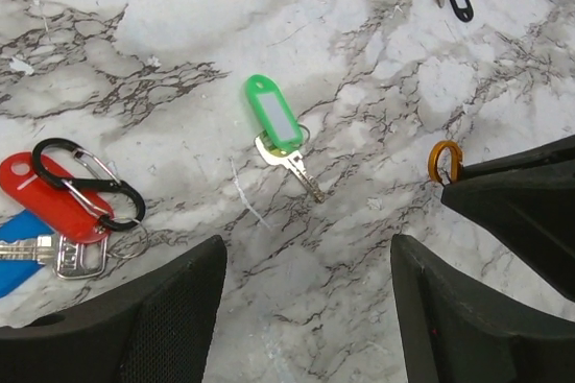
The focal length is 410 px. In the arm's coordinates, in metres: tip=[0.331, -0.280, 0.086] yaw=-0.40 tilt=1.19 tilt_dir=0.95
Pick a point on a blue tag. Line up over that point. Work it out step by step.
Blue tag: at (7, 273)
Going straight down, the gripper lands at: (246, 261)
Error right in the image ~ -0.098 m
Error up in the image ~ -0.009 m
Image right, in the arm's axes = (cos(yaw), sin(yaw)) = (cos(-0.40), sin(-0.40)) = (0.921, -0.389)
Image up, in the arm's axes = (-sin(yaw), cos(yaw)) = (0.389, 0.921)
Move = error right * image right + error up * image up = -0.098 * (0.921, -0.389) + (-0.009) * (0.389, 0.921) = (-0.094, 0.030) m
Goal = tip + move = (0.331, -0.280) + (-0.094, 0.030) = (0.237, -0.250) m
Distance to move = sqrt((-0.094)**2 + 0.030**2) = 0.099 m
Lined up already (within 0.02 m)? 0.099 >= 0.02, so no
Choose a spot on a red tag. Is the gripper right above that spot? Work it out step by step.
Red tag: at (54, 206)
Going straight down, the gripper lands at: (246, 261)
Error right in the image ~ -0.086 m
Error up in the image ~ 0.018 m
Image right, in the arm's axes = (cos(yaw), sin(yaw)) = (cos(-0.40), sin(-0.40)) = (0.921, -0.389)
Image up, in the arm's axes = (-sin(yaw), cos(yaw)) = (0.389, 0.921)
Move = error right * image right + error up * image up = -0.086 * (0.921, -0.389) + 0.018 * (0.389, 0.921) = (-0.072, 0.050) m
Goal = tip + move = (0.331, -0.280) + (-0.072, 0.050) = (0.259, -0.230) m
Distance to move = sqrt((-0.072)**2 + 0.050**2) = 0.088 m
Lined up (within 0.02 m)? 0.088 >= 0.02, so no
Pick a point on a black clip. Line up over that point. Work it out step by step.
Black clip: at (112, 185)
Going straight down, the gripper lands at: (246, 261)
Error right in the image ~ -0.066 m
Error up in the image ~ 0.031 m
Image right, in the arm's axes = (cos(yaw), sin(yaw)) = (cos(-0.40), sin(-0.40)) = (0.921, -0.389)
Image up, in the arm's axes = (-sin(yaw), cos(yaw)) = (0.389, 0.921)
Move = error right * image right + error up * image up = -0.066 * (0.921, -0.389) + 0.031 * (0.389, 0.921) = (-0.049, 0.054) m
Goal = tip + move = (0.331, -0.280) + (-0.049, 0.054) = (0.282, -0.226) m
Distance to move = sqrt((-0.049)**2 + 0.054**2) = 0.073 m
Lined up already (within 0.02 m)? 0.073 >= 0.02, so no
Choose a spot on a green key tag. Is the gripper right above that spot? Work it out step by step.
Green key tag: at (267, 101)
Going straight down, the gripper lands at: (246, 261)
Error right in the image ~ 0.005 m
Error up in the image ~ 0.088 m
Image right, in the arm's axes = (cos(yaw), sin(yaw)) = (cos(-0.40), sin(-0.40)) = (0.921, -0.389)
Image up, in the arm's axes = (-sin(yaw), cos(yaw)) = (0.389, 0.921)
Move = error right * image right + error up * image up = 0.005 * (0.921, -0.389) + 0.088 * (0.389, 0.921) = (0.039, 0.079) m
Goal = tip + move = (0.331, -0.280) + (0.039, 0.079) = (0.370, -0.201) m
Distance to move = sqrt(0.039**2 + 0.079**2) = 0.088 m
Lined up (within 0.02 m)? 0.088 >= 0.02, so no
